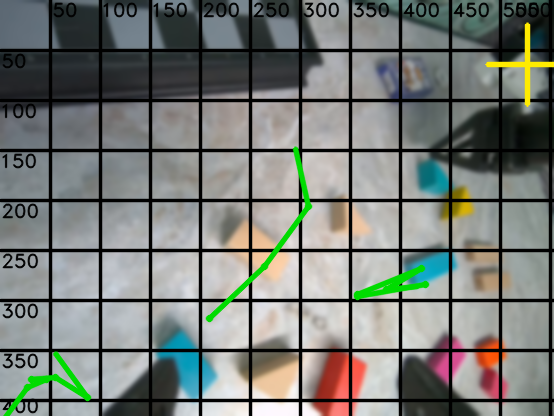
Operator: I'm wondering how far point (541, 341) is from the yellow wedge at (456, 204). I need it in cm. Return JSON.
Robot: {"value_cm": 29.7}
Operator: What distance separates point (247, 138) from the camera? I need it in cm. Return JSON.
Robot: {"value_cm": 30.5}
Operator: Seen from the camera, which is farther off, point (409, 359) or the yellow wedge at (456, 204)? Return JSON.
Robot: {"value": "yellow wedge at (456, 204)"}
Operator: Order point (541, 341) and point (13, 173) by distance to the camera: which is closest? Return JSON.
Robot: {"value": "point (13, 173)"}
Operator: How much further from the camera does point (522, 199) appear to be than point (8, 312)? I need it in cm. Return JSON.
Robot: {"value_cm": 30.2}
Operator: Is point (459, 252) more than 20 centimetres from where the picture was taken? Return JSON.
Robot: {"value": true}
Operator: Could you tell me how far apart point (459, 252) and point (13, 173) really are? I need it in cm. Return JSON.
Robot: {"value_cm": 54.1}
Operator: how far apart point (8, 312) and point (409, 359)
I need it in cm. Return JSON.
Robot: {"value_cm": 27.1}
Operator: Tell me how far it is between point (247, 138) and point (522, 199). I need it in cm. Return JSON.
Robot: {"value_cm": 56.0}
